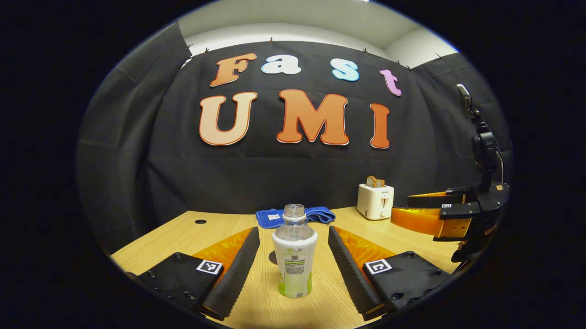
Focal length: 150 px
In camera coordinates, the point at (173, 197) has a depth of 574 mm.
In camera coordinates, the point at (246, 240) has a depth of 117 mm.
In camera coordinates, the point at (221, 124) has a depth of 611 mm.
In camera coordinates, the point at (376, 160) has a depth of 718 mm.
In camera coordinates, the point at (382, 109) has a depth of 710 mm.
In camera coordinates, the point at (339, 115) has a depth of 669 mm.
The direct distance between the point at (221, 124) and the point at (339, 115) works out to 578 mm.
